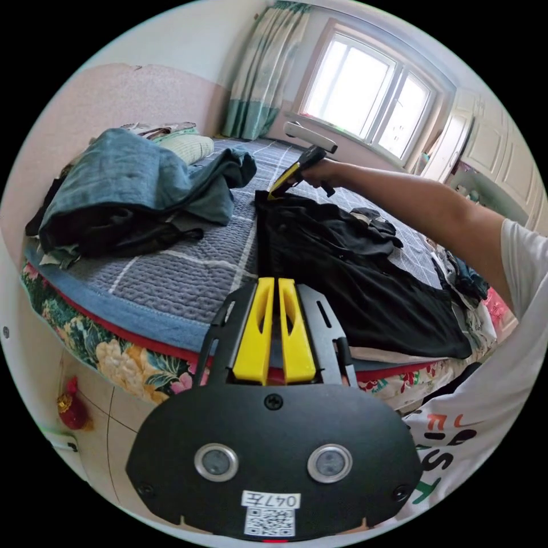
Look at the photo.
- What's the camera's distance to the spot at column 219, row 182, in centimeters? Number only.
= 30.1
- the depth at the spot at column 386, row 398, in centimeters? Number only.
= 21.5
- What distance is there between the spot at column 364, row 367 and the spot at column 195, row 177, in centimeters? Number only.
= 52.6
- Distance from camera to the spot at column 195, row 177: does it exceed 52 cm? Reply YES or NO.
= NO
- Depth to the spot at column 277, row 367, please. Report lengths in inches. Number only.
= 7.4
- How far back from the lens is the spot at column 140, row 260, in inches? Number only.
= 8.8
